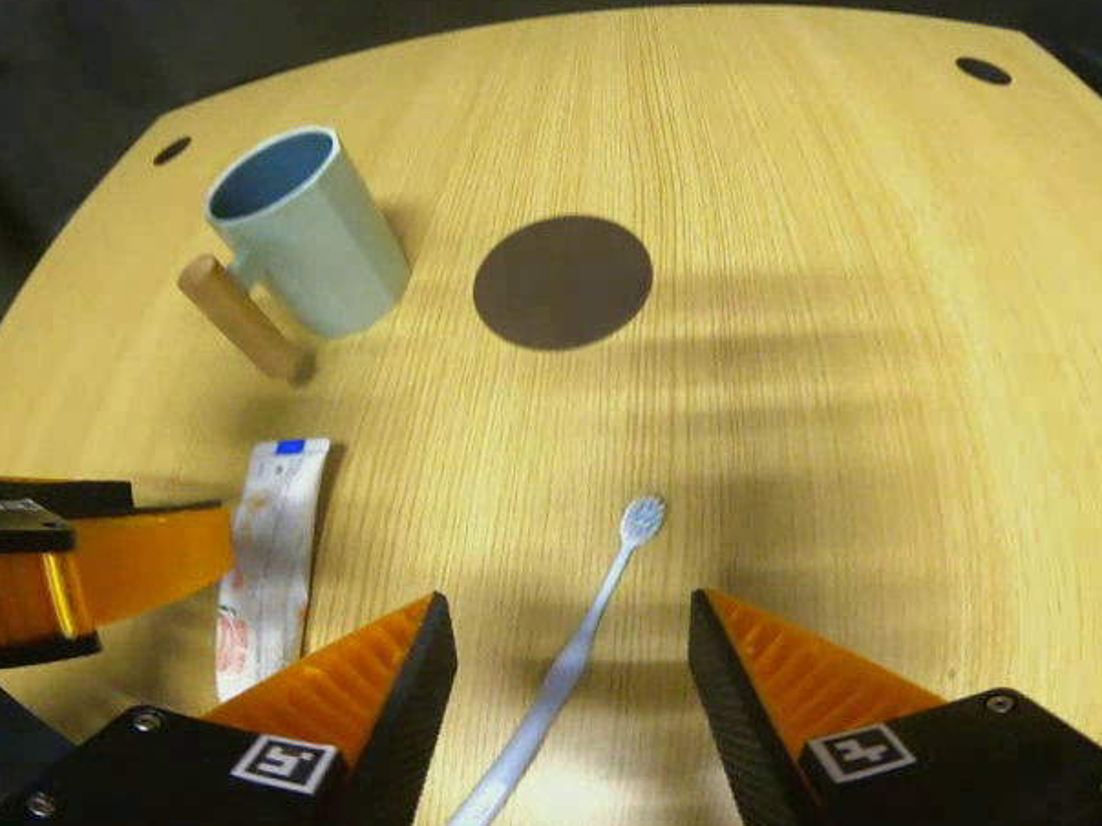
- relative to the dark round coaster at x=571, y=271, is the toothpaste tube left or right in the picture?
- Left.
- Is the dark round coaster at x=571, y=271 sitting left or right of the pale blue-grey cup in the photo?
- Right.
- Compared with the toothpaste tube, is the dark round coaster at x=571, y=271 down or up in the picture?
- Up.
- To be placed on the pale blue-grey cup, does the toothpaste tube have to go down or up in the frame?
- Up.
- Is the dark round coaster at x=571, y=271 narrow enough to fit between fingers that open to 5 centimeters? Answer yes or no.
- No.
